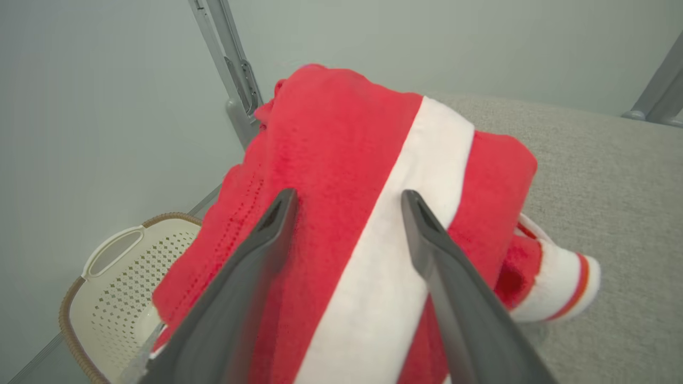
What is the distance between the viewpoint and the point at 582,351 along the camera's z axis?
11.4cm

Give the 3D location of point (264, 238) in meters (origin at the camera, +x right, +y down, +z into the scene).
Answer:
(-0.023, 0.017, 0.078)

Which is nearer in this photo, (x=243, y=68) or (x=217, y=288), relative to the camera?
(x=217, y=288)

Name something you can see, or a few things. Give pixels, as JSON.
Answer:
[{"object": "red-and-white garment", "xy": [331, 176]}]

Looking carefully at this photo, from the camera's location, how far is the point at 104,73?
37.5cm

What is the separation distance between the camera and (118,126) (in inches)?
16.26

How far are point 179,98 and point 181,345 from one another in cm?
54.5

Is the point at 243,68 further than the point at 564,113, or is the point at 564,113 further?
the point at 243,68

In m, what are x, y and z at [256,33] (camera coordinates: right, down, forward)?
(-0.237, -0.421, 0.724)

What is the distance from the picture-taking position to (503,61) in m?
0.503

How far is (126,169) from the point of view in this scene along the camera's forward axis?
44.4 cm

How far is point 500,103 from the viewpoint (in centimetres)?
28.8

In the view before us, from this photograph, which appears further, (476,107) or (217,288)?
(476,107)

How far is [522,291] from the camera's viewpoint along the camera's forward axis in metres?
0.093

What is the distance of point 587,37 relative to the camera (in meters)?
0.422

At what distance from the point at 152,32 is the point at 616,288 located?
61.4 cm

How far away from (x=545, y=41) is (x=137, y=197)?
2.626 ft

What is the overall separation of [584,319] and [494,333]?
0.115m
